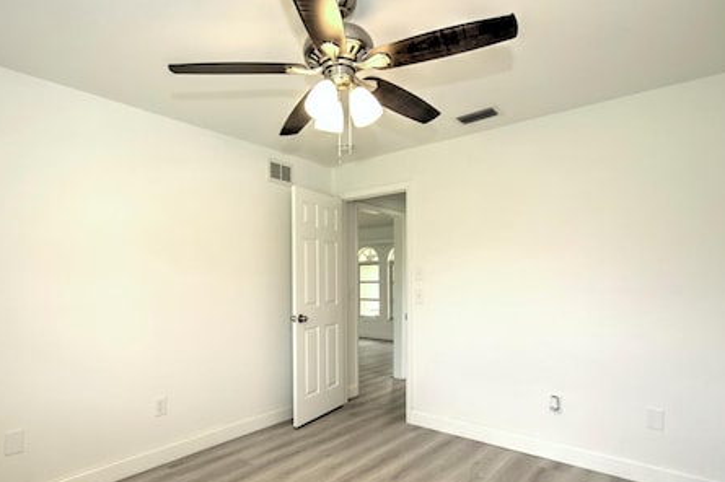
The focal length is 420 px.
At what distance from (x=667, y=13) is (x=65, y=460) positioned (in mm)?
3857

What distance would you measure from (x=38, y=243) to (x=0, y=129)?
630 mm

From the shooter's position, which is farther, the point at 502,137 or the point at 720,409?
the point at 502,137

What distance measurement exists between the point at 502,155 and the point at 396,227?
7.93 ft

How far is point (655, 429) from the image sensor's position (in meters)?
2.66

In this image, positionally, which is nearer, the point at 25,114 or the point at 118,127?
the point at 25,114

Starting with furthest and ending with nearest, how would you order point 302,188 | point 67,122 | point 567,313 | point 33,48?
point 302,188 → point 567,313 → point 67,122 → point 33,48

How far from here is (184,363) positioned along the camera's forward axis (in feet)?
9.65

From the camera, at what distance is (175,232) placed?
9.75 feet

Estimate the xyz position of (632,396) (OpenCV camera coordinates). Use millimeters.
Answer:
(1715, 1011, 2753)

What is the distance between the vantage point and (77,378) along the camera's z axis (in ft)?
7.75

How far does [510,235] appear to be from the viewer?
333 cm

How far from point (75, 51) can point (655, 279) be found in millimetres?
3544

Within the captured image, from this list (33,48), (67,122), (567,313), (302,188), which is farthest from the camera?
(302,188)

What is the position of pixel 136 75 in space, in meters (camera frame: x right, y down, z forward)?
(-1.30, -0.93, 2.41)

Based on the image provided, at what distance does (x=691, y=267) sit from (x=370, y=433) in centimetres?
247

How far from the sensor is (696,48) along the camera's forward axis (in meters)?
2.39

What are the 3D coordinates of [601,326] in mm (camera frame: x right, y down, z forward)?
(1581, 588, 2900)

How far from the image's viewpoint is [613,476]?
2.72m

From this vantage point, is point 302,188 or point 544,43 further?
point 302,188

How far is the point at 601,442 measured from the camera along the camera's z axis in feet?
9.23

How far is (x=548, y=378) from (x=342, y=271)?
6.98ft

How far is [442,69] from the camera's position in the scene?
2.48m
